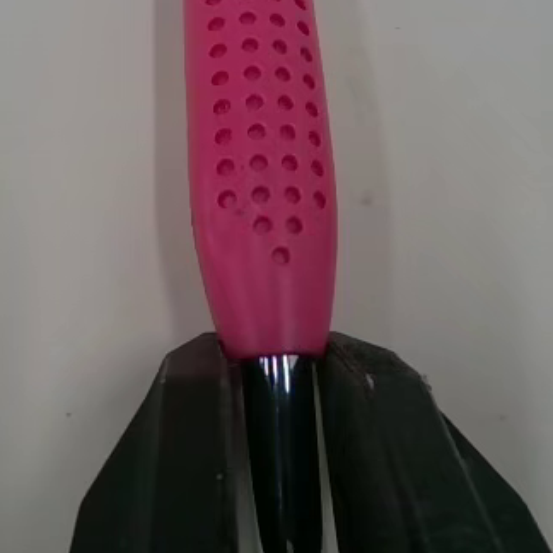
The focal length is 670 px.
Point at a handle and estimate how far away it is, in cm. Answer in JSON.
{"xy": [256, 103], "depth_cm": 9.5}
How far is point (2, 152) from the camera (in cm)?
10.7
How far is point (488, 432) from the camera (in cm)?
10.6
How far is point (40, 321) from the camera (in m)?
0.103
